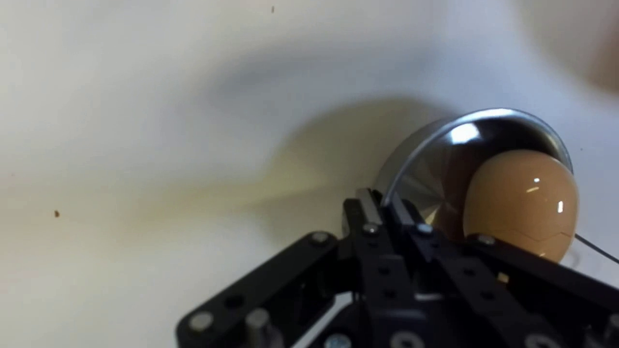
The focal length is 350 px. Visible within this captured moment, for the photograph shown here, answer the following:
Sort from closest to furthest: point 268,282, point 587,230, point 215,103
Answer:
1. point 268,282
2. point 215,103
3. point 587,230

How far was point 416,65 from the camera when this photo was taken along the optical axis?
0.166m

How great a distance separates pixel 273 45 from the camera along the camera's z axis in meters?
0.160

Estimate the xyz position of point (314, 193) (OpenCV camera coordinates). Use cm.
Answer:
(0.2, 0.9, 18.7)

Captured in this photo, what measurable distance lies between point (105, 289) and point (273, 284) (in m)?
0.155

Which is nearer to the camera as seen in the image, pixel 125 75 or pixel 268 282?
pixel 268 282

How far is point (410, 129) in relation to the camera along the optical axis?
0.582ft

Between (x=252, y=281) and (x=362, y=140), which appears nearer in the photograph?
(x=252, y=281)

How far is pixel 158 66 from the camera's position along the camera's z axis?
0.161 meters

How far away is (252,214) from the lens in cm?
19.0

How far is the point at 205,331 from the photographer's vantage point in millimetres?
81

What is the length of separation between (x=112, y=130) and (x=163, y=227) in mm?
56

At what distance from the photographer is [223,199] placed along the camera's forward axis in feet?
0.611

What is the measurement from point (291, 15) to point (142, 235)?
13.6 cm

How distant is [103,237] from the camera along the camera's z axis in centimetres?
19.1

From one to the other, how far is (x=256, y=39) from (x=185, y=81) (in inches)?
1.50

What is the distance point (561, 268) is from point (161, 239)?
179 millimetres

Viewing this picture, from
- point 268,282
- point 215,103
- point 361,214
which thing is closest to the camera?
point 268,282

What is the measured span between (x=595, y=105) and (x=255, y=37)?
17.0 cm

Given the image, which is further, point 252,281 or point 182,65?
point 182,65

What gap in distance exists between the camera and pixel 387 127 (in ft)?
0.579

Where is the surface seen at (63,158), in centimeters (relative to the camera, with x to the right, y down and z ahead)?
(-12.2, -0.8, 17.4)

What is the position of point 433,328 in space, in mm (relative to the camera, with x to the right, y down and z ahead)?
(26, 33, 76)
